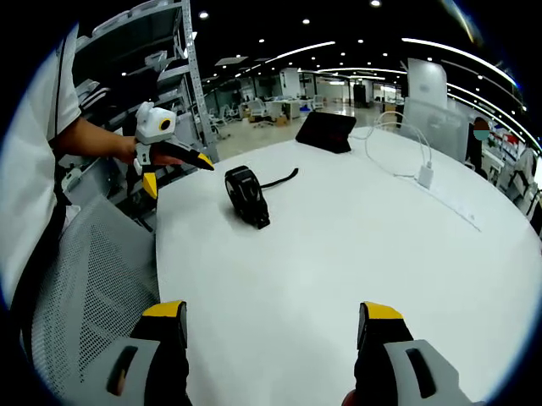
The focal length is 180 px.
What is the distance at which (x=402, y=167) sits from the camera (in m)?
0.41

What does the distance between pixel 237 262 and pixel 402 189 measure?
0.38 meters

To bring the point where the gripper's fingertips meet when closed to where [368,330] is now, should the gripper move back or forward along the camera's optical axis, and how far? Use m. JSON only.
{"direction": "back", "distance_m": 0.054}

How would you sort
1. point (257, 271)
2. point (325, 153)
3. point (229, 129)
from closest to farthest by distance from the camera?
1. point (257, 271)
2. point (325, 153)
3. point (229, 129)

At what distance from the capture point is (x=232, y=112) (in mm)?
4844

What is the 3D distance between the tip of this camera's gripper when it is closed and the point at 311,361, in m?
0.09

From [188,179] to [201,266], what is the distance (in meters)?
0.37

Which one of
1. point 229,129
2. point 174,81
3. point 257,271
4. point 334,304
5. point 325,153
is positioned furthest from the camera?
point 229,129

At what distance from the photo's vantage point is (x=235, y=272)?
0.761 feet

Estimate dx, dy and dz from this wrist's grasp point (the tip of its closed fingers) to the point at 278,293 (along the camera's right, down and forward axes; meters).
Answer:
(0.002, 0.034, 0.077)

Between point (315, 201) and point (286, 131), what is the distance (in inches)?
135.30

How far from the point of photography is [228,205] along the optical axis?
36.1 centimetres

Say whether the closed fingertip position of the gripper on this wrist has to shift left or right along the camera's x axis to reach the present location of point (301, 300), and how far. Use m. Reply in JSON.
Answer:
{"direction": "right", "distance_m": 0.029}

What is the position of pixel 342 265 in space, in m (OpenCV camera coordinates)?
(0.092, 0.068, 0.219)

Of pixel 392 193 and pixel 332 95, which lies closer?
pixel 392 193

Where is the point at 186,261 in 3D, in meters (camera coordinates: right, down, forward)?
(-0.139, 0.076, 0.257)

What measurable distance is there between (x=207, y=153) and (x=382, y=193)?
1.02 metres

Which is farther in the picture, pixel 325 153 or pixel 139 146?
pixel 325 153

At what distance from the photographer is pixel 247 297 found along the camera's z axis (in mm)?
202

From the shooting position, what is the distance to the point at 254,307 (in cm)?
19.0

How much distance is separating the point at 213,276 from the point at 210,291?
0.03 meters

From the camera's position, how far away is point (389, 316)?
76 millimetres

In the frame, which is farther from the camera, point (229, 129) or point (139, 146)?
point (229, 129)

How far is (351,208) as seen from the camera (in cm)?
30.5

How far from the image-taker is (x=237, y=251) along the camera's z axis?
0.860ft

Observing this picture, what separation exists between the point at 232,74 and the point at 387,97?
4.87m

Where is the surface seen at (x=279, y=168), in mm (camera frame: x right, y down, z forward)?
(17, -122, 468)
